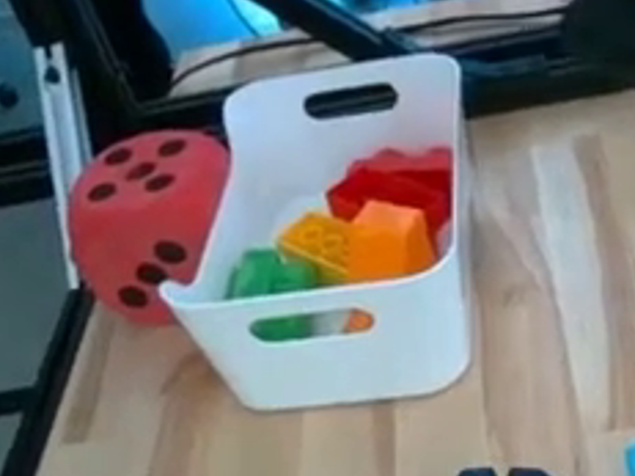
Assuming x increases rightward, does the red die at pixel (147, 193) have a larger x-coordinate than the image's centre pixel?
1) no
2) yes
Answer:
1)
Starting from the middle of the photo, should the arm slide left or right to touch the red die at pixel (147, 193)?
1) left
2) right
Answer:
1)
